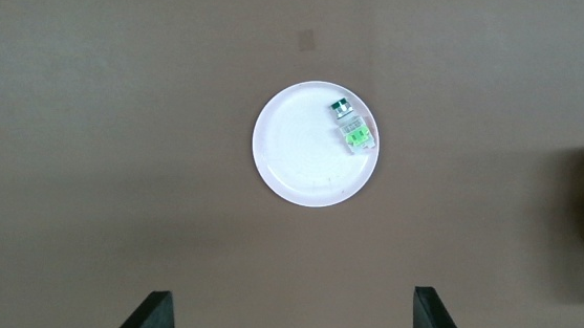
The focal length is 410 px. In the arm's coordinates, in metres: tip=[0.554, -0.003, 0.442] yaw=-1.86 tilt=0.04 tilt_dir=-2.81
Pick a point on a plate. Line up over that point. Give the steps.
Plate: at (303, 157)
Spot straight below the gripper: (308, 149)
Offset right in the image: about -0.008 m
Offset up in the image: about -0.013 m
Image right, in the arm's axes = (cos(yaw), sin(yaw)) = (cos(-1.86), sin(-1.86)) = (-0.285, -0.958)
Image up, in the arm's axes = (-sin(yaw), cos(yaw)) = (0.958, -0.285)
Move = offset right * image right + offset up * image up = -0.008 * (-0.285, -0.958) + (-0.013) * (0.958, -0.285) = (-0.010, 0.011) m
New position = tip + move = (0.554, -0.003) + (-0.010, 0.011) = (0.544, 0.008) m
Length of the move = sqrt((-0.010)^2 + 0.011^2) = 0.015 m
Already lined up (within 0.02 m)? 0.015 < 0.02, so yes
